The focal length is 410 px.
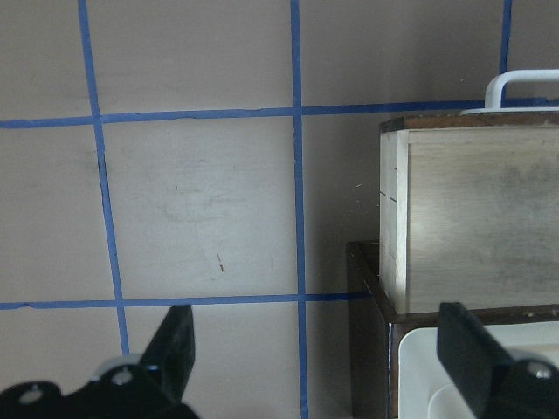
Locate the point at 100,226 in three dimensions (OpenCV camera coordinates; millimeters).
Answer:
(-235, 23, 513)

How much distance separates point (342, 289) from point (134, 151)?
1.024 feet

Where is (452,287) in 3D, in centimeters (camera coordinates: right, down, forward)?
(15.8, 7.6, 38.9)

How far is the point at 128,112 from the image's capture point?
19.07 inches

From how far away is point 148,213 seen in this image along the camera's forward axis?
20.07 inches

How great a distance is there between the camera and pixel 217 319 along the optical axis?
53.8cm

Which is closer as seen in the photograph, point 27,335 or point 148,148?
point 148,148

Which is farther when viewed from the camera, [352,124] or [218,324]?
[218,324]

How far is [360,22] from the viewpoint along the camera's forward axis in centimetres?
46.3

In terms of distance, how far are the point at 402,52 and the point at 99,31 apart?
0.348m

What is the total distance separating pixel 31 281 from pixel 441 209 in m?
0.507

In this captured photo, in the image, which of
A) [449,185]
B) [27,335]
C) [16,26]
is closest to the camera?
[449,185]

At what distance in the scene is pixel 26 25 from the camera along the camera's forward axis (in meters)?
0.465

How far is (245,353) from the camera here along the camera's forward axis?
21.58 inches

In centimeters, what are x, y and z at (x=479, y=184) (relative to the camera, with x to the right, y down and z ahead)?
(17.7, -2.2, 37.4)

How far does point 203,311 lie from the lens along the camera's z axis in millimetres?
536

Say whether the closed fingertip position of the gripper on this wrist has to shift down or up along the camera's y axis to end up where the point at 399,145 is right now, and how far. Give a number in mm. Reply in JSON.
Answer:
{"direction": "up", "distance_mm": 89}

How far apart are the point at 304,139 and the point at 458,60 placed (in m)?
0.199

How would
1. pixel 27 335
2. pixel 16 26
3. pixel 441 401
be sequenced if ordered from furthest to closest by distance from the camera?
pixel 27 335, pixel 16 26, pixel 441 401

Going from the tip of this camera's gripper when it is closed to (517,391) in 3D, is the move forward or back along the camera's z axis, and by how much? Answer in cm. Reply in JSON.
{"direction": "back", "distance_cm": 6.9}

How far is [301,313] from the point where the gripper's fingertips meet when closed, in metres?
0.390

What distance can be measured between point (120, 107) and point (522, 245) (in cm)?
45.6

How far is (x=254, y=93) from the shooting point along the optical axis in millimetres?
479

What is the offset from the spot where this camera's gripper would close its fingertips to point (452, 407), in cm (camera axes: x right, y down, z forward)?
(10.5, 10.1, 12.7)

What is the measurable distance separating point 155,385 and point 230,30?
1.449ft

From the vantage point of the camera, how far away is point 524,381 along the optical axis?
9.4 cm

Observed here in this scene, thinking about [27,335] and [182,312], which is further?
[27,335]
